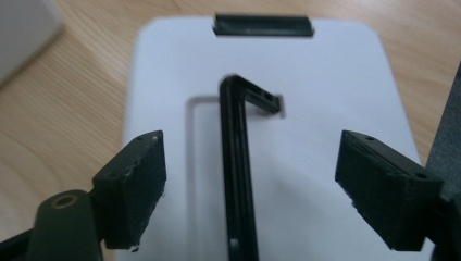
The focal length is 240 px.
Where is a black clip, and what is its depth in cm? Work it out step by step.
Position in the image: (263, 25)
Opposite edges: (214, 24), (312, 27)
Apparent size = √((312 − 214)² + (27 − 24)²) = 98 px
Real size ≈ 7.9 cm
Distance from the camera = focal length × real size ÷ apparent size = 240 × 7.9 ÷ 98 = 19.3 cm
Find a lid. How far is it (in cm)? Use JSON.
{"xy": [326, 98], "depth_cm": 17.7}
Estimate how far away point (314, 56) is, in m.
0.186
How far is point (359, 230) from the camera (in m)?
0.143
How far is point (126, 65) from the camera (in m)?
0.173
